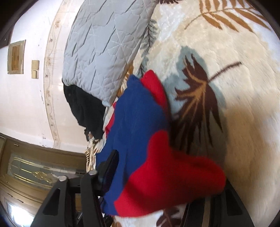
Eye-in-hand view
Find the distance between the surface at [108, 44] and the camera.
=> 22.6cm
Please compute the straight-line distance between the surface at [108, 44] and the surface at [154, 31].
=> 12.9cm
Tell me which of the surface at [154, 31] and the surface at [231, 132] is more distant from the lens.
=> the surface at [154, 31]
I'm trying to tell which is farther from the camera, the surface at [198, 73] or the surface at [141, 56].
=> the surface at [141, 56]
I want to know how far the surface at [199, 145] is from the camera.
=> 9.1cm
